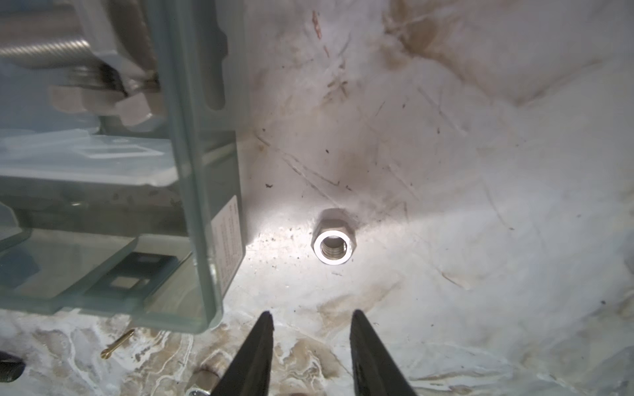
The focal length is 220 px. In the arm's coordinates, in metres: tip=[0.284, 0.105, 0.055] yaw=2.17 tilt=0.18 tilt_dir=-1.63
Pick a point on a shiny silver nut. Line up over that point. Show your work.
Shiny silver nut: at (333, 238)
Where the gripper would land: (320, 260)
Gap right in the image ~ 0.008 m
Gap up in the image ~ 0.017 m
Image right, in the arm's axes = (cos(yaw), sin(yaw)) = (cos(2.17), sin(2.17)) = (-0.564, 0.826)
Image up, in the arm's axes = (-sin(yaw), cos(yaw)) = (-0.826, -0.564)
Move = gap right * image right + gap up * image up = 0.008 * (-0.564, 0.826) + 0.017 * (-0.826, -0.564) = (-0.019, -0.003) m
New position = tip + move = (0.284, 0.105) + (-0.019, -0.003) = (0.265, 0.102) m
Length of the move = sqrt((-0.019)**2 + (-0.003)**2) = 0.019 m
Lined up to begin with (within 0.02 m)? 0.019 < 0.02, so yes
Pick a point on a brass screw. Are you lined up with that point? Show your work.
Brass screw: at (106, 352)
Where the gripper would land: (320, 260)
Gap right in the image ~ -0.173 m
Gap up in the image ~ -0.095 m
Image right, in the arm's axes = (cos(yaw), sin(yaw)) = (cos(2.17), sin(2.17)) = (-0.564, 0.826)
Image up, in the arm's axes = (-sin(yaw), cos(yaw)) = (-0.826, -0.564)
Move = gap right * image right + gap up * image up = -0.173 * (-0.564, 0.826) + (-0.095) * (-0.826, -0.564) = (0.176, -0.089) m
New position = tip + move = (0.284, 0.105) + (0.176, -0.089) = (0.460, 0.016) m
Length of the move = sqrt(0.176**2 + (-0.089)**2) = 0.197 m
Lined up (within 0.02 m)? 0.197 >= 0.02, so no
